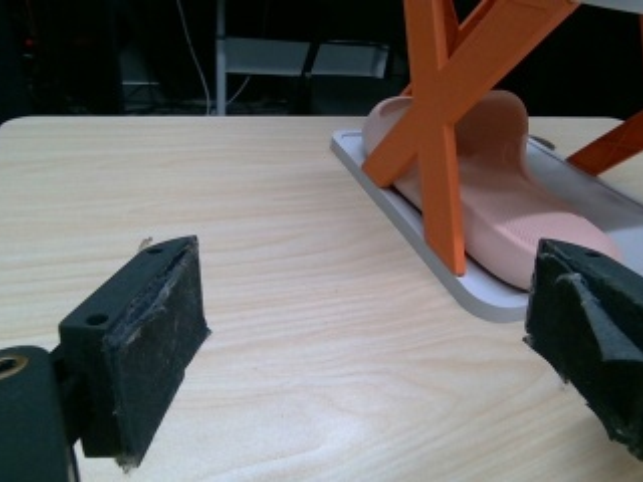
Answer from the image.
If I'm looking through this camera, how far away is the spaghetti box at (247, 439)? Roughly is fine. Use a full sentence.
No spaghetti box in view, so I can't say.

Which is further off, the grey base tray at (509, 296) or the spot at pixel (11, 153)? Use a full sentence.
Comparing the grey base tray at (509, 296) with the spot at pixel (11, 153), the object at greater depth is the spot at pixel (11, 153).

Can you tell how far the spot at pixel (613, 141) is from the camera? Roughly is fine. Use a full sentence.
In this image, the depth of the spot at pixel (613, 141) is roughly 394 mm.

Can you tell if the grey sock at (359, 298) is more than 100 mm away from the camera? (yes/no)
I can't find the grey sock in this picture.

